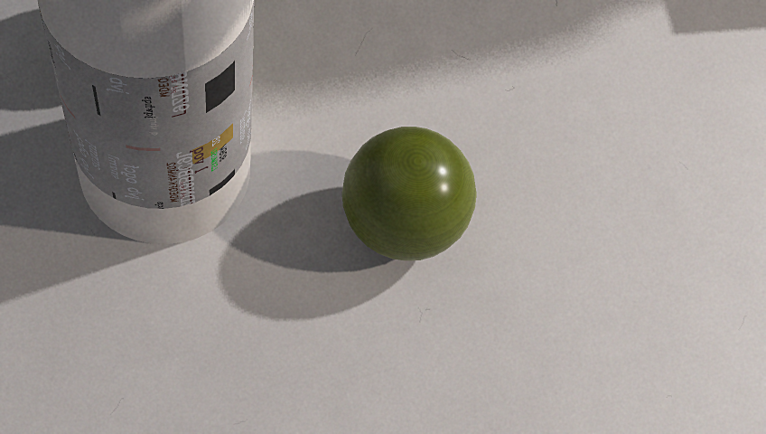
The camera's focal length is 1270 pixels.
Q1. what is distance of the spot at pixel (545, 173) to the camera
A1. I'd estimate 682 mm.

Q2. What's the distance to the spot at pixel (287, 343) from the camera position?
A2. The camera is 624 mm from the spot at pixel (287, 343).

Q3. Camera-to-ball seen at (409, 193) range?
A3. Maybe 597 mm.

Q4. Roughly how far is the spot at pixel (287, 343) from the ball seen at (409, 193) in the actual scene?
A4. approx 98 mm

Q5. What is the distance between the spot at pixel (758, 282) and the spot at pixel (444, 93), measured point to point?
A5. Estimated: 195 mm.

